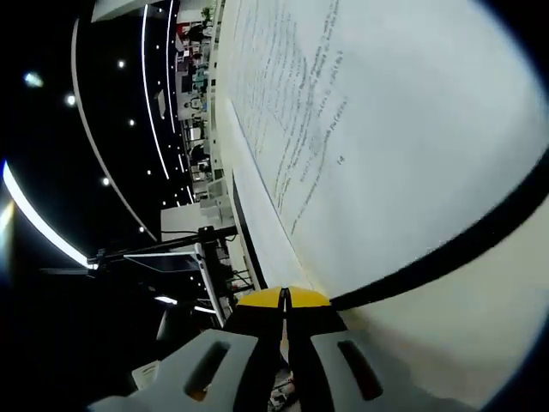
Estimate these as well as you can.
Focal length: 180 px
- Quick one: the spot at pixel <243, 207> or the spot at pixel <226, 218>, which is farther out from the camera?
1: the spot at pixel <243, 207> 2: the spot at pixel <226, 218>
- 2: the spot at pixel <226, 218>
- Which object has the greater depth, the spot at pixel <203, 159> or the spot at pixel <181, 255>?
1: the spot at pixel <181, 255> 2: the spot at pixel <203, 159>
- 2: the spot at pixel <203, 159>
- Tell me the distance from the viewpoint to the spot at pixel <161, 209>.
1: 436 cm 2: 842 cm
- 1: 436 cm
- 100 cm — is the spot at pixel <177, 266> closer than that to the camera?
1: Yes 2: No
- 1: Yes
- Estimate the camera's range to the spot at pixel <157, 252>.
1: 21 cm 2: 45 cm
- 2: 45 cm
